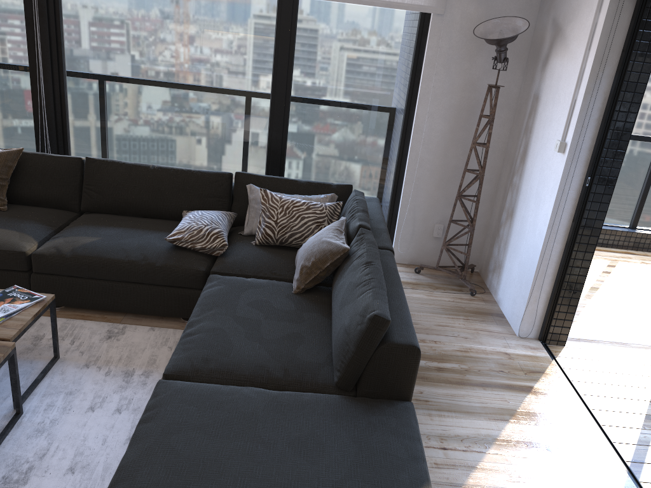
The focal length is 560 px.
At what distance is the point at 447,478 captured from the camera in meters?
2.31

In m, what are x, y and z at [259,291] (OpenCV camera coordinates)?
(-0.33, 0.20, 2.83)

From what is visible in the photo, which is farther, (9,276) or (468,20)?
(468,20)

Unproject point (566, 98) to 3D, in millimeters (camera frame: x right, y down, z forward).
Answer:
(1342, -859, 3144)

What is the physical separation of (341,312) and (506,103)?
2.30 m

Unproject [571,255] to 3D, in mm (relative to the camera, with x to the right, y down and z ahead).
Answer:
(1423, 14, 3265)

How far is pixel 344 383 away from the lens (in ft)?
7.15

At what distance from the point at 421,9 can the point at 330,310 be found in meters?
2.17

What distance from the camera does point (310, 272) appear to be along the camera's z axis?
9.45 feet

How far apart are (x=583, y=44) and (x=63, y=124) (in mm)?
3428

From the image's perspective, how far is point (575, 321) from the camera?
151 inches

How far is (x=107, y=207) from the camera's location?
3.63 metres

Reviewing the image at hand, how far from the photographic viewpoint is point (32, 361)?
2708 mm

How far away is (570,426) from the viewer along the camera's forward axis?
8.91 feet

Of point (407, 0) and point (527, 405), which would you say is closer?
point (527, 405)

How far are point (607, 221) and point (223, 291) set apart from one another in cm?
418

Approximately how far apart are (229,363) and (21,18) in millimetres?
3048

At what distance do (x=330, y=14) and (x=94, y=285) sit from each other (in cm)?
231

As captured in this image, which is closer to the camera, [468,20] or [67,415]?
[67,415]

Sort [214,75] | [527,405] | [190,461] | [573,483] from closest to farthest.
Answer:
[190,461] < [573,483] < [527,405] < [214,75]

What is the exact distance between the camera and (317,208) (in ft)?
11.1

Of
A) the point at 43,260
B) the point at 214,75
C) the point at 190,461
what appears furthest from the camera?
the point at 214,75

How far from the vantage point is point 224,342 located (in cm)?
236
